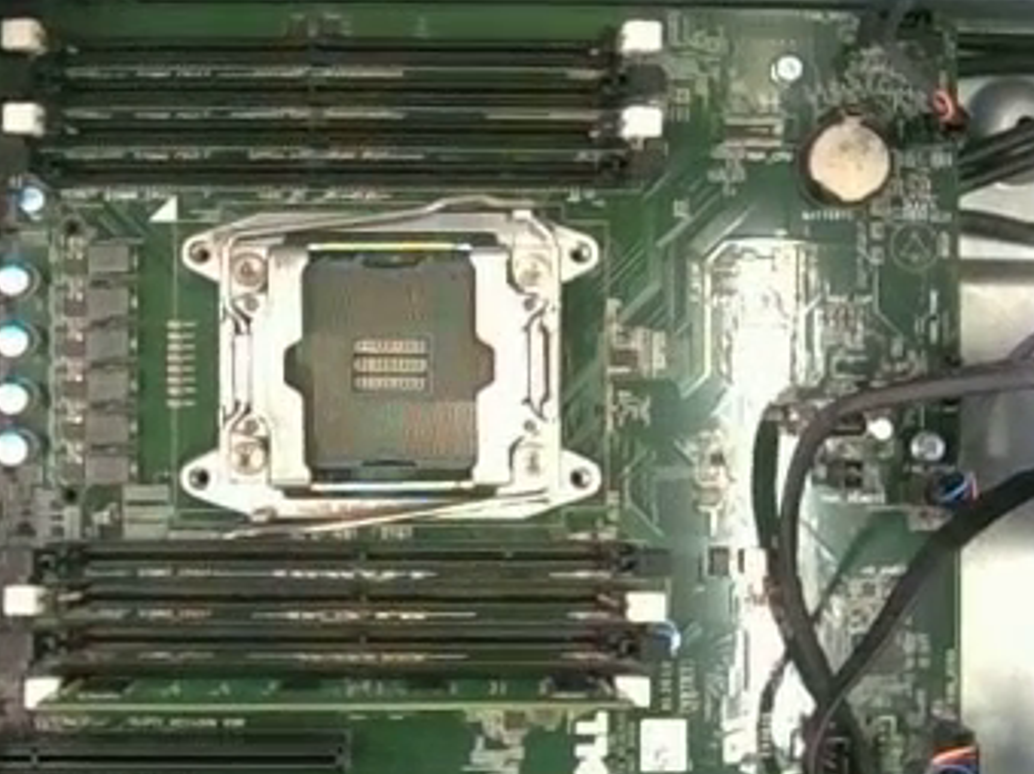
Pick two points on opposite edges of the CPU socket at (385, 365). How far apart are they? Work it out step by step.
Real size ≈ 8.5 cm
Edge pixels: (219, 367), (561, 363)
Apparent size = √((561 - 219)² + (367 - 363)²) = 342 px
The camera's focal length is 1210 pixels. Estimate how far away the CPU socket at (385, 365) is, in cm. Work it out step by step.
Distance from the camera = focal length × real size / apparent size = 1210 × 8.5 / 342 = 30.1 cm
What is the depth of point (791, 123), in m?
0.307
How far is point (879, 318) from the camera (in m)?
0.306
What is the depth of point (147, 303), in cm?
30.4
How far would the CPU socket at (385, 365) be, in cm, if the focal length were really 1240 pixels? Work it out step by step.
Distance from the camera = focal length × real size / apparent size = 1240 × 8.5 / 342 = 30.8 cm
